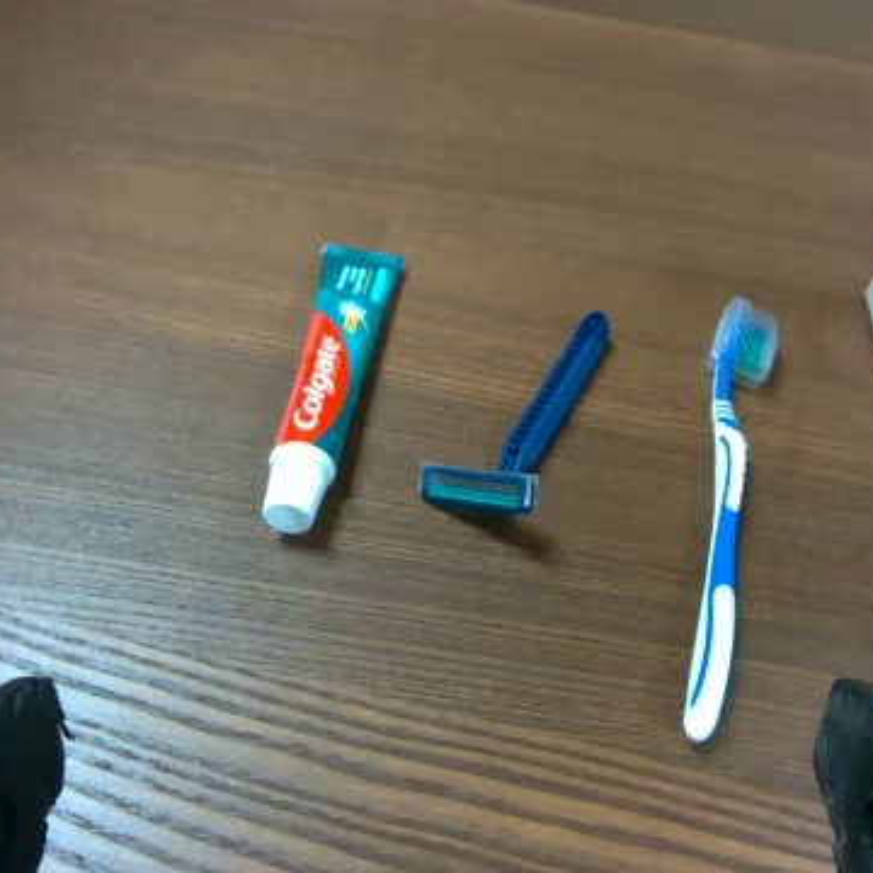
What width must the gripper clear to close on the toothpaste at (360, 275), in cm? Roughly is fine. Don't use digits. Two centimetres
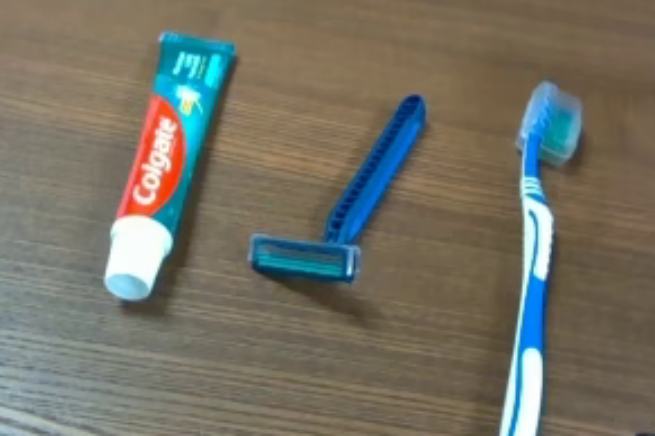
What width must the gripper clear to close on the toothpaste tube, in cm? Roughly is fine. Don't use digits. Two centimetres
